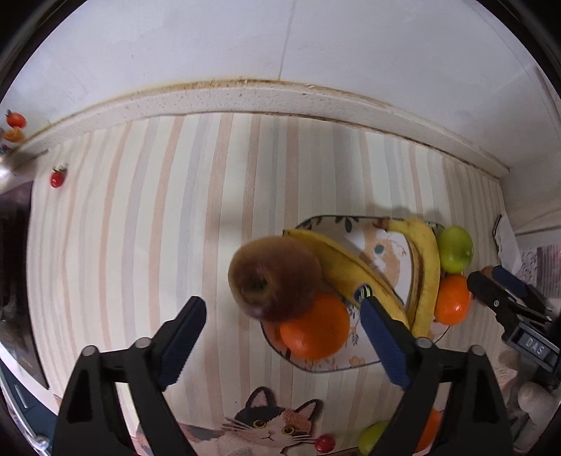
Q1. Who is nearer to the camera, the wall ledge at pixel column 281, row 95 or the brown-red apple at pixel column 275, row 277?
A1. the brown-red apple

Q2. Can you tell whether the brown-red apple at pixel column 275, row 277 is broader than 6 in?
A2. nope

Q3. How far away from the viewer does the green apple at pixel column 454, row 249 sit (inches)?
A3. 7.3 in

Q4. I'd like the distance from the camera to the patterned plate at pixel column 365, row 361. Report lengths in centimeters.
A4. 19.1 cm

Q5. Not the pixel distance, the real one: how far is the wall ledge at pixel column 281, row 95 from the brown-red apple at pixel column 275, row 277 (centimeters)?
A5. 20.3 cm

